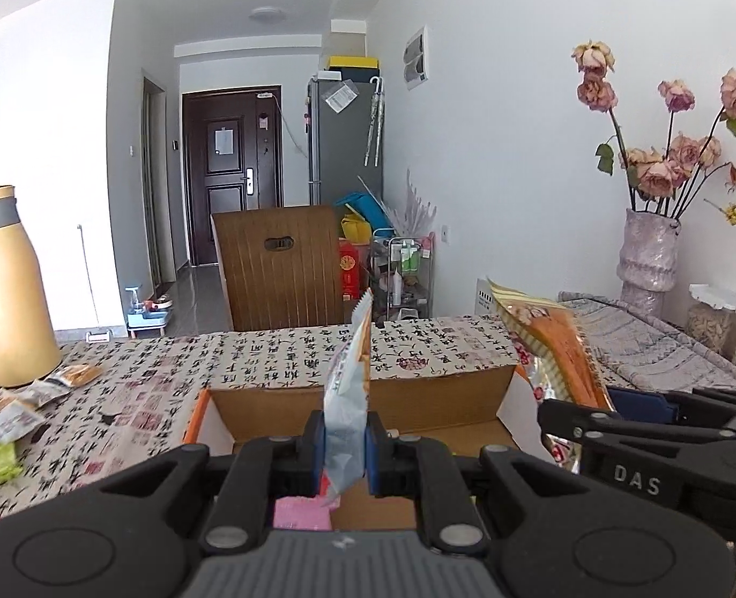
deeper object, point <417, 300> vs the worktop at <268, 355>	Point <417, 300>
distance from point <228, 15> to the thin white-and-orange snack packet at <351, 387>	419.9 cm
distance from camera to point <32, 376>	44.7 cm
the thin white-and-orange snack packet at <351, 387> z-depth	12.1 cm
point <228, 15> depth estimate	298.6 cm
